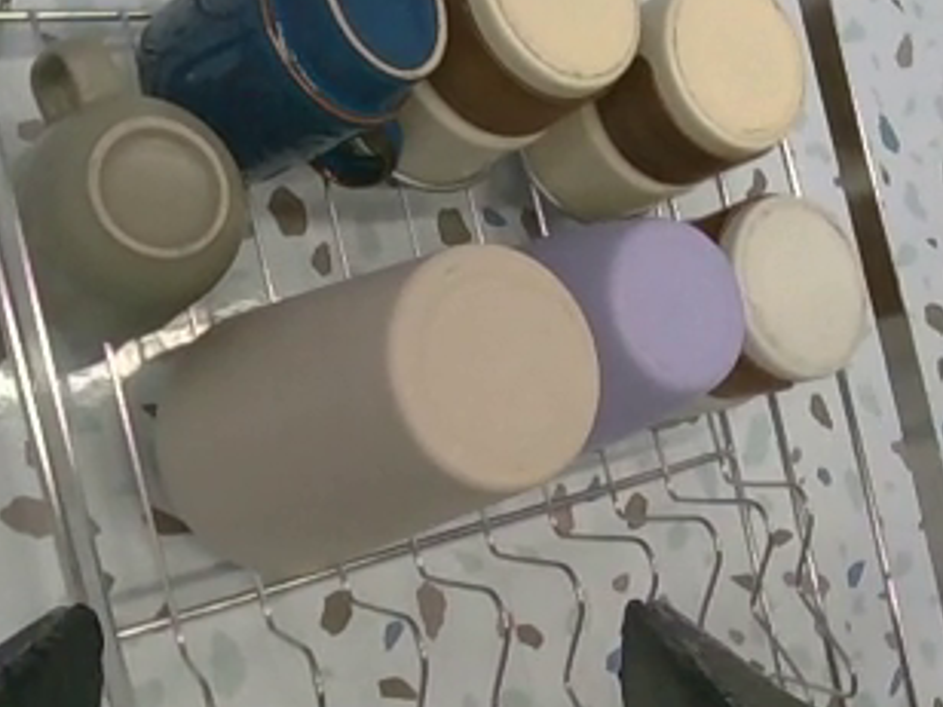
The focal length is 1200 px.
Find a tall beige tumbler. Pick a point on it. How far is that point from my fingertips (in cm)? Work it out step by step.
Where the fingertips would meet: at (363, 623), depth ≈ 14.8 cm
Tall beige tumbler: at (378, 402), depth ≈ 27.1 cm
Forward = object depth - fingertip depth = 27.1 - 14.8 = 12.3 cm
Right of the fingertips ≈ -0.4 cm
Down from the fingertips ≈ -3.0 cm
Straight-line distance = √(forward² + right² + down²) = √(12.3² + (-0.4)² + (-3.0)²) = 12.7 cm
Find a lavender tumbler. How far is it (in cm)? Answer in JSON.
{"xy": [650, 310], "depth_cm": 33.8}
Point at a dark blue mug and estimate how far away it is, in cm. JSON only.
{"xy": [304, 29], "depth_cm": 32.7}
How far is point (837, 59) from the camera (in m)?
0.433
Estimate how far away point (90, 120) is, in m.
0.320
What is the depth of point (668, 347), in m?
0.341
